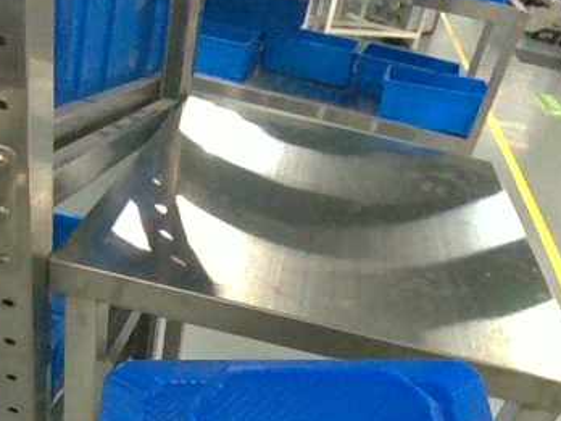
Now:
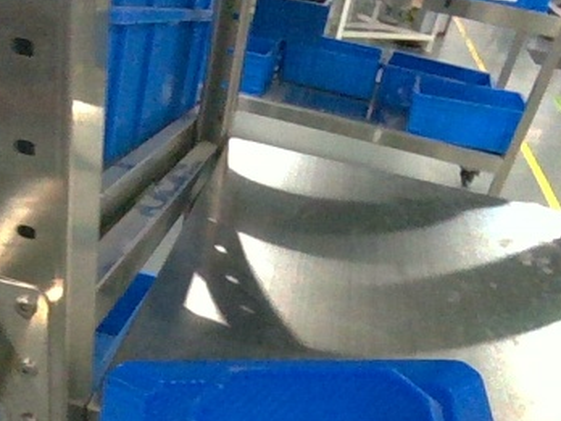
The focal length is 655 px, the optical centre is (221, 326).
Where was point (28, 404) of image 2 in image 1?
[3, 246]
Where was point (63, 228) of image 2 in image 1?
[25, 101]
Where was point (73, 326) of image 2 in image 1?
[35, 182]
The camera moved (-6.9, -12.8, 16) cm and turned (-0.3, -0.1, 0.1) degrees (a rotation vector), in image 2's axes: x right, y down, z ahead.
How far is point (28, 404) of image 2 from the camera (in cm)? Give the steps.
In image 1: (3, 246)
Lens distortion: small
Without the rotation = (3, 246) rotated by (0.3, 0.1, -0.1) degrees = (4, 243)
Parallax in y = 243 - 404 = -161 px
Pixels from centre = 243 - 326 = -83 px
Depth = (focal length * move down - pixels from centre * move ahead) / parallax = (655 * (-12.8) - (-83) * 16) / (-161) = (-8384 - (-1328)) / (-161) = -7056 / (-161) = 43.8 cm
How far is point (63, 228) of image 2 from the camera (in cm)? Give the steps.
In image 1: (25, 101)
Lens distortion: small
Without the rotation = (25, 101) rotated by (0.3, 0.1, -0.1) degrees = (25, 98)
Parallax in y = 98 - 228 = -130 px
Pixels from centre = 98 - 326 = -228 px
Depth = (focal length * move down - pixels from centre * move ahead) / parallax = (655 * (-12.8) - (-228) * 16) / (-130) = (-8384 - (-3648)) / (-130) = -4736 / (-130) = 36.4 cm
